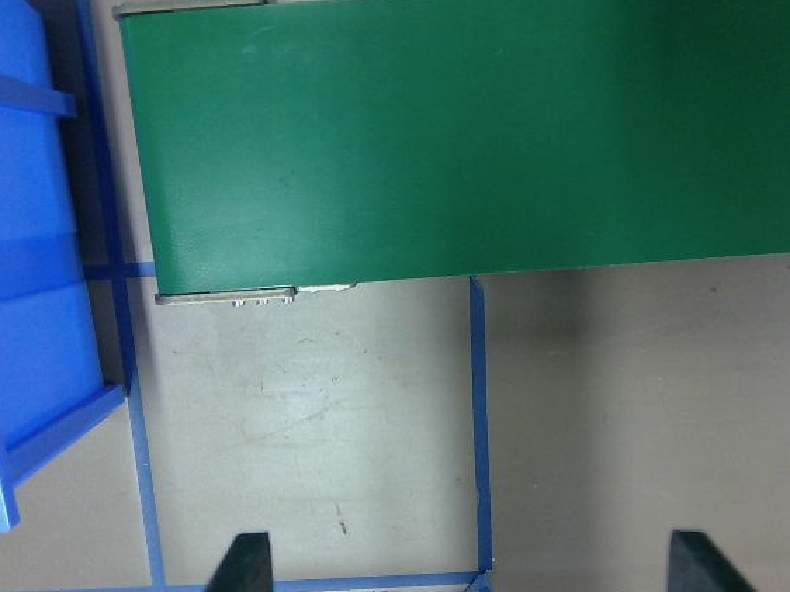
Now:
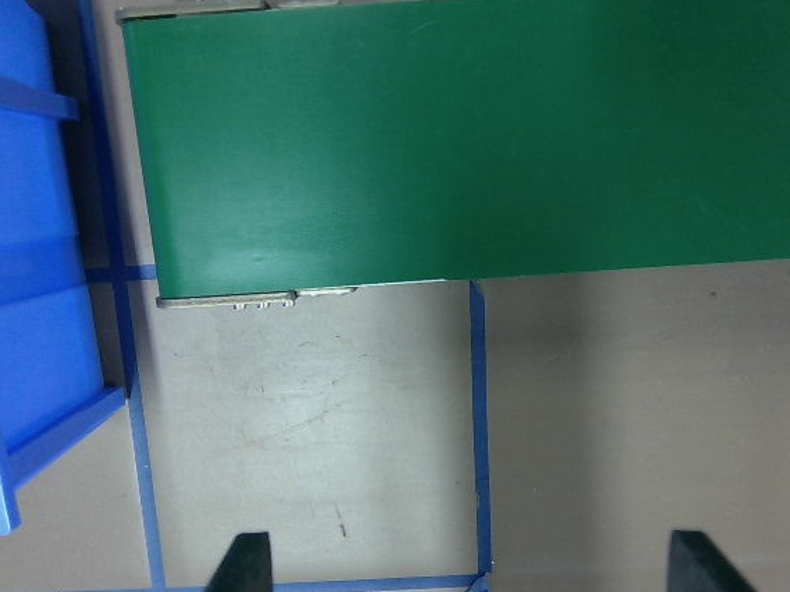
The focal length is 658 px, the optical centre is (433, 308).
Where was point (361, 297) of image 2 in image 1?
[361, 294]
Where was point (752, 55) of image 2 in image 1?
[752, 49]
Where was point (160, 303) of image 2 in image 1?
[159, 299]
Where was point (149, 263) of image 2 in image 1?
[148, 260]
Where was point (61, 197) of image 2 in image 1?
[59, 194]
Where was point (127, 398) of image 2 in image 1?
[126, 396]
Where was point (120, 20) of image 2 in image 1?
[117, 16]
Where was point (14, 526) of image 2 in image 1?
[14, 524]
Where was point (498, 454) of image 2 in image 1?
[498, 451]
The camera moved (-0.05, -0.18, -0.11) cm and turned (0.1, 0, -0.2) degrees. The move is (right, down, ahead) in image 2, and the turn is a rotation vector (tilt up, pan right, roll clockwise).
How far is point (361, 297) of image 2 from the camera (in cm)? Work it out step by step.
Same point in image 1: (361, 294)
Lens distortion: small
Without the rotation = (361, 294) rotated by (-0.1, 0, 0.2) degrees = (361, 295)
Parallax in y = 295 - 297 = -2 px, too small to triangulate
Depth ≈ 44.8 cm
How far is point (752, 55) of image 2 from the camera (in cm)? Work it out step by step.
Same point in image 1: (752, 49)
Lens distortion: small
Without the rotation = (752, 49) rotated by (-0.1, 0, 0.2) degrees = (753, 51)
Parallax in y = 51 - 55 = -4 px, too small to triangulate
Depth ≈ 35.9 cm
